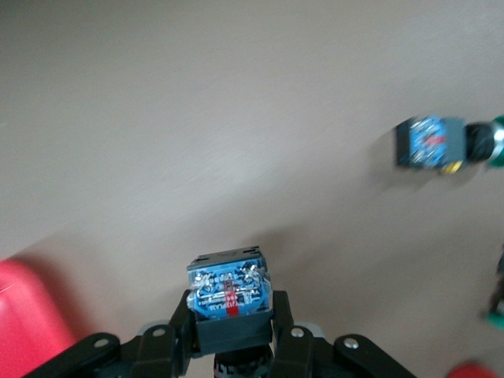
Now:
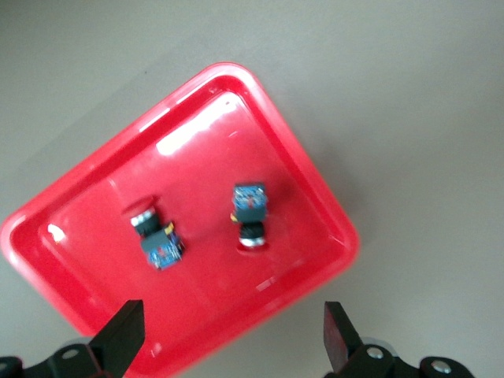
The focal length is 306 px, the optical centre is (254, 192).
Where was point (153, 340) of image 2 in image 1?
out of view
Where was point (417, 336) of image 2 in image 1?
out of view
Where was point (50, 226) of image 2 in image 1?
out of view
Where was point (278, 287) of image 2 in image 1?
out of view
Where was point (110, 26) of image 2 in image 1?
out of view
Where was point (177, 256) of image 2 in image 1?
out of view
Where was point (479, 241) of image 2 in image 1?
out of view
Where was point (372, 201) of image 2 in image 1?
out of view
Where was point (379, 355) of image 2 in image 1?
on the gripper
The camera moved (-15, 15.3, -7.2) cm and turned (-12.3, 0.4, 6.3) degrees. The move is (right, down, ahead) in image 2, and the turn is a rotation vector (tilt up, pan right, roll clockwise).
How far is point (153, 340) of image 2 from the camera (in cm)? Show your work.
In image 1: out of view, so can't triangulate
Estimated depth ≈ 40.5 cm
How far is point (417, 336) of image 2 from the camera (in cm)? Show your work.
In image 1: out of view, so can't triangulate
Estimated depth ≈ 41.4 cm
